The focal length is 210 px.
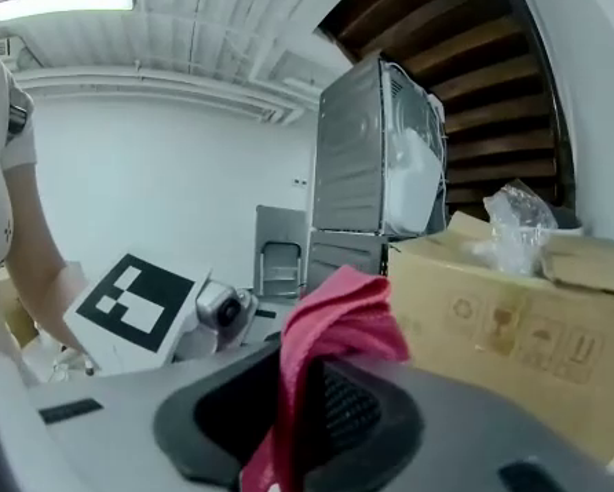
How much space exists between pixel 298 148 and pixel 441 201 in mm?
2189

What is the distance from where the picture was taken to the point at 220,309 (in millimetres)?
112

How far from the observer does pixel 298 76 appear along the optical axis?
1744mm

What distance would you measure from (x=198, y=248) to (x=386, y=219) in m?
1.993

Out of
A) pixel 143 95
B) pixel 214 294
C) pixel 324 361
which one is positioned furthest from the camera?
pixel 143 95

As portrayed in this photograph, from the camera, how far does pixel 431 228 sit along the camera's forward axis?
0.878 m

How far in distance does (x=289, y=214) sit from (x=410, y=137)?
5.996ft

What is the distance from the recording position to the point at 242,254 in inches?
93.30

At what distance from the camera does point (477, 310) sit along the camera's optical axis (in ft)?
0.828

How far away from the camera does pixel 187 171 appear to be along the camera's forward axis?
6.496ft

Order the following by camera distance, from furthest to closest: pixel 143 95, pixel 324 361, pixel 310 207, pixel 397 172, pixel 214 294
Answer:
1. pixel 310 207
2. pixel 143 95
3. pixel 397 172
4. pixel 214 294
5. pixel 324 361

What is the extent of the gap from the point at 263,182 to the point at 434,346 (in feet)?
8.070

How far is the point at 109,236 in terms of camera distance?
62.74 inches

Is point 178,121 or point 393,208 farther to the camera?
point 178,121

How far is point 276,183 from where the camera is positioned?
253.8 cm

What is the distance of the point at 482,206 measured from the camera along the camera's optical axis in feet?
5.559

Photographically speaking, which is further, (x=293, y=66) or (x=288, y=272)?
(x=288, y=272)

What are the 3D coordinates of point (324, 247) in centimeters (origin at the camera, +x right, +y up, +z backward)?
(8.8, -0.7, -106.8)

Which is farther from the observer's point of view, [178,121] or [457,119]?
[178,121]

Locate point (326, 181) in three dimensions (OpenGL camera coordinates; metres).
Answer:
(0.104, 0.335, -1.047)

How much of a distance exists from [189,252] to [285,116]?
197.3 cm

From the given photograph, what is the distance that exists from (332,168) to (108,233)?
2.210 meters

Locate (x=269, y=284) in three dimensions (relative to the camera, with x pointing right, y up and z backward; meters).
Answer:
(-0.450, -0.461, -2.428)
